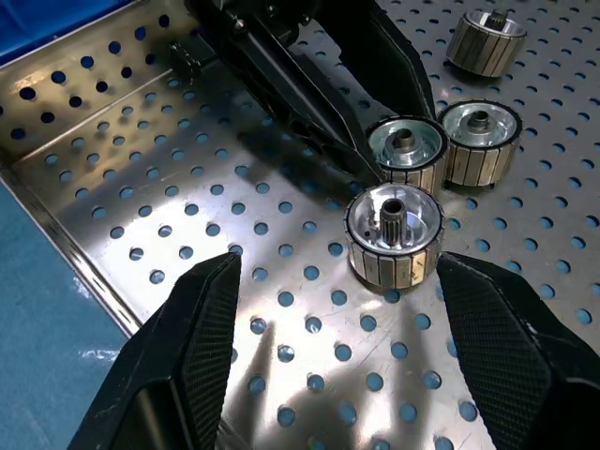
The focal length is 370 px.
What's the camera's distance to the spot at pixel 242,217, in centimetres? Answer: The depth is 16.1 cm.
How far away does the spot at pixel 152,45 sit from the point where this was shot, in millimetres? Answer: About 191 mm from the camera.
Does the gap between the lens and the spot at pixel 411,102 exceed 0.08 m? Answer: Yes.
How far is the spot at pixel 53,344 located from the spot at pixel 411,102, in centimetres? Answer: About 17.4 cm.
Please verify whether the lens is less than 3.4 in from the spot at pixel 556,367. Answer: Yes.
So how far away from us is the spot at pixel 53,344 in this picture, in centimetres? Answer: Maybe 13.1 cm.
